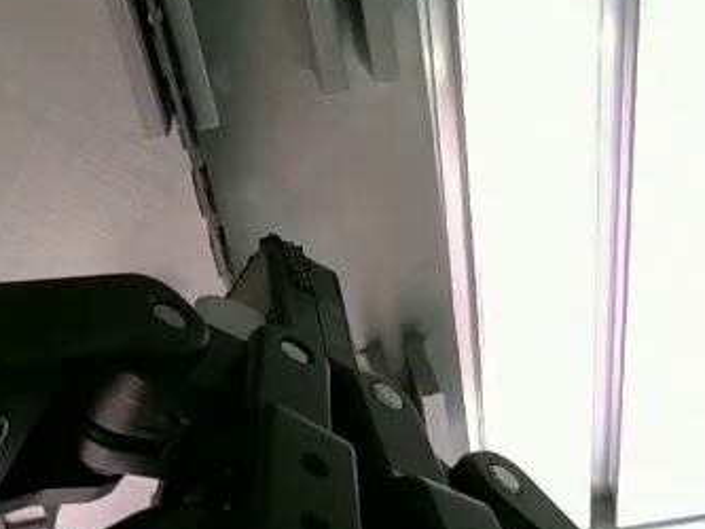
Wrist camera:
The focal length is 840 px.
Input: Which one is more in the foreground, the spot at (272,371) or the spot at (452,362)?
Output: The spot at (272,371).
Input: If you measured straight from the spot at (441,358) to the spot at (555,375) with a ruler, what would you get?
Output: 3.5 cm.
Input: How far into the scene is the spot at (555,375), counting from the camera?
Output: 24.2 cm.
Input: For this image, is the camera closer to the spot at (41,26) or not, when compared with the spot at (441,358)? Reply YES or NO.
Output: YES.
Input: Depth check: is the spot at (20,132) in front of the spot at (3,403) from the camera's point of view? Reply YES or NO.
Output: NO.
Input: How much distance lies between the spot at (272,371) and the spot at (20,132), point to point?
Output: 10.4 cm.
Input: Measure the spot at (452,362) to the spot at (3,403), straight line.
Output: 15.5 cm.
